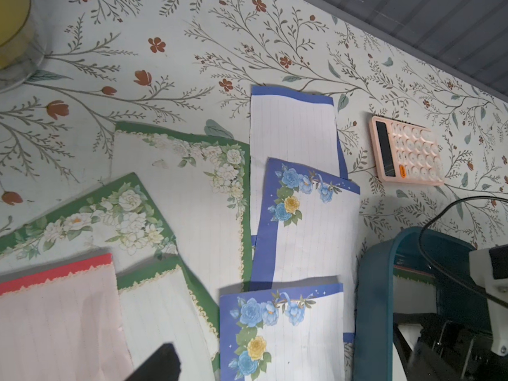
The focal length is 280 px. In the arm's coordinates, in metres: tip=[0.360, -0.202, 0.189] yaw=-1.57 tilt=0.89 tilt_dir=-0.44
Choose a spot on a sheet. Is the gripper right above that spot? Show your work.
Sheet: at (283, 372)
Where the gripper would land: (201, 321)
Error right in the image ~ 0.076 m
Error up in the image ~ -0.044 m
Image right, in the arm's axes = (cos(yaw), sin(yaw)) = (cos(-1.57), sin(-1.57)) = (0.001, -1.000)
Image up, in the arm's axes = (-sin(yaw), cos(yaw)) = (1.000, 0.001)
Move = error right * image right + error up * image up = 0.076 * (0.001, -1.000) + (-0.044) * (1.000, 0.001) = (-0.044, -0.076) m
Goal = tip + move = (0.360, -0.202) + (-0.044, -0.076) = (0.316, -0.278) m
Distance to move = sqrt((-0.044)**2 + (-0.076)**2) = 0.088 m
Lined up (within 0.02 m)? 0.088 >= 0.02, so no
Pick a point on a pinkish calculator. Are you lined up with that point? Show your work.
Pinkish calculator: at (404, 142)
Where the gripper would land: (201, 321)
Error right in the image ~ 0.253 m
Error up in the image ~ 0.210 m
Image right, in the arm's axes = (cos(yaw), sin(yaw)) = (cos(-1.57), sin(-1.57)) = (0.001, -1.000)
Image up, in the arm's axes = (-sin(yaw), cos(yaw)) = (1.000, 0.001)
Move = error right * image right + error up * image up = 0.253 * (0.001, -1.000) + 0.210 * (1.000, 0.001) = (0.210, -0.253) m
Goal = tip + move = (0.360, -0.202) + (0.210, -0.253) = (0.570, -0.455) m
Distance to move = sqrt(0.210**2 + (-0.253)**2) = 0.329 m
Lined up (within 0.02 m)? 0.329 >= 0.02, so no
